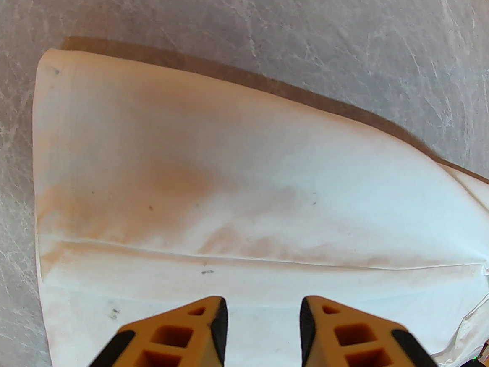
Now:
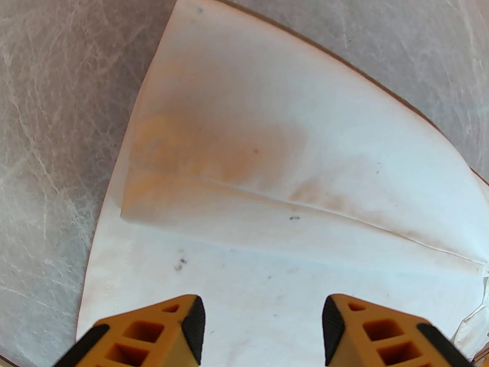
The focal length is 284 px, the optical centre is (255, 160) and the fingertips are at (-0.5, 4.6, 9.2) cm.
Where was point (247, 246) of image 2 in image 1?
[167, 299]
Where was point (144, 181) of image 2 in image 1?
[52, 251]
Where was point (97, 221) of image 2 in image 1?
[37, 280]
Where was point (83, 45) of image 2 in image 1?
out of view
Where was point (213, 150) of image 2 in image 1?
[107, 212]
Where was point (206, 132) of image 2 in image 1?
[98, 195]
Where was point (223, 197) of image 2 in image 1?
[128, 257]
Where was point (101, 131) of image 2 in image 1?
[19, 202]
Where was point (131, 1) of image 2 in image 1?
[17, 67]
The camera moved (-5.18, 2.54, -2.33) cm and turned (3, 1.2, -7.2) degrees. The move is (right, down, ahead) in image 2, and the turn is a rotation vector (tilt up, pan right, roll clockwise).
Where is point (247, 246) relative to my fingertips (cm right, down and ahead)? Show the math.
Same point in image 1: (167, 299)
Lens distortion: too large to triangulate
Depth: about 15.2 cm
Right of the camera: about -0.5 cm
Down from the camera: about 4.8 cm
Offset = (right, down, depth) - fingertips = (-0.5, 4.8, 15.2) - (-0.5, 4.6, 9.2) = (0.0, 0.2, 6.0) cm
Would closing now pinch that exact spot? no
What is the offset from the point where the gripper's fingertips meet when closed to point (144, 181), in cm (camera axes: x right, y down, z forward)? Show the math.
Same point in image 1: (52, 251)
Lens distortion: too large to triangulate
Depth: about 13.1 cm
Right of the camera: about -5.5 cm
Down from the camera: about 1.0 cm
Offset = (right, down, depth) - fingertips = (-5.5, 1.0, 13.1) - (-0.5, 4.6, 9.2) = (-5.0, -3.6, 3.9) cm
Would closing now pinch that exact spot? no
